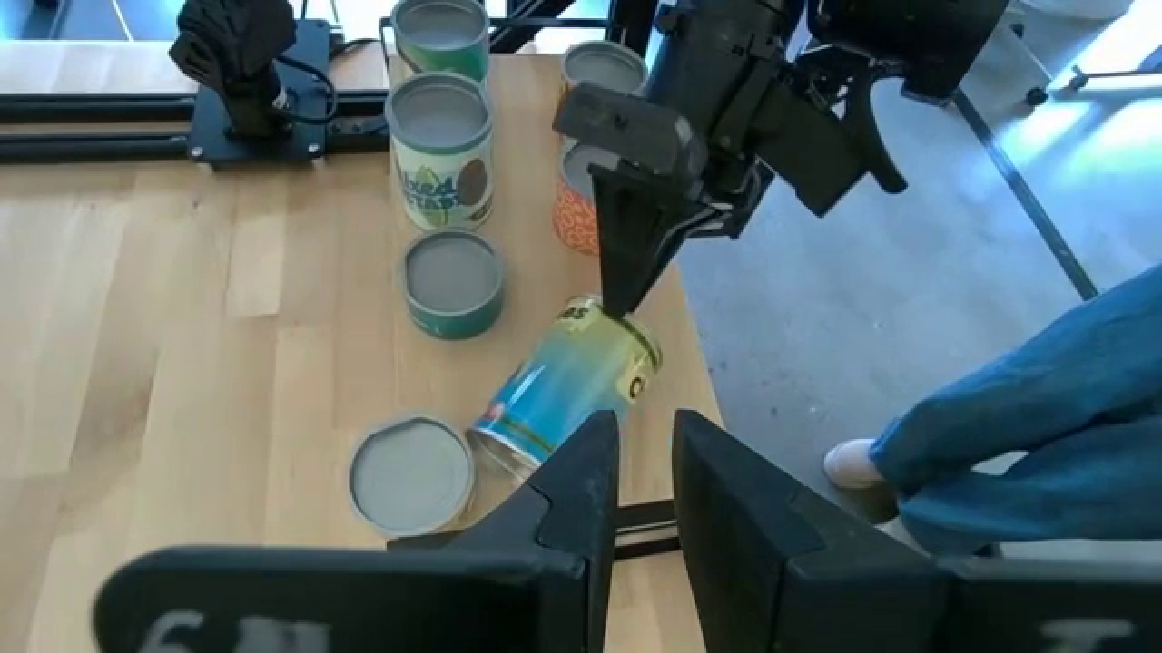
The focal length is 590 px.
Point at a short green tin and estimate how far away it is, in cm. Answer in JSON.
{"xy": [454, 269], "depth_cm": 36.9}
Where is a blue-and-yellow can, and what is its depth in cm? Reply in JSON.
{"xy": [587, 372], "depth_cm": 31.1}
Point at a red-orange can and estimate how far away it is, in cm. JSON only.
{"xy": [574, 211], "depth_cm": 39.1}
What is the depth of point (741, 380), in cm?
137.6
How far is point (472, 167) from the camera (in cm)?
36.7
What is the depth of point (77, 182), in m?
0.568
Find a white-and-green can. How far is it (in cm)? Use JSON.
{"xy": [438, 109], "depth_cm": 35.8}
